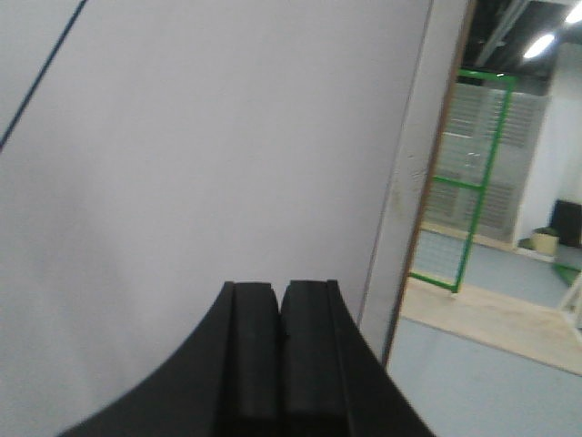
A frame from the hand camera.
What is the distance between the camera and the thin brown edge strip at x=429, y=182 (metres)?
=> 0.501
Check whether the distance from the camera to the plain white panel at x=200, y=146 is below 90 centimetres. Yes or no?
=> Yes
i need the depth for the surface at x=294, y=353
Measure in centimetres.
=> 8.7
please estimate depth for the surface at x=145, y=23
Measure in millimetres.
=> 591
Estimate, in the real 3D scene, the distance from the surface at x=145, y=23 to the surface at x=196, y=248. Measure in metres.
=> 0.302
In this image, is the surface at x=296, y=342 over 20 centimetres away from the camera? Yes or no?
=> No
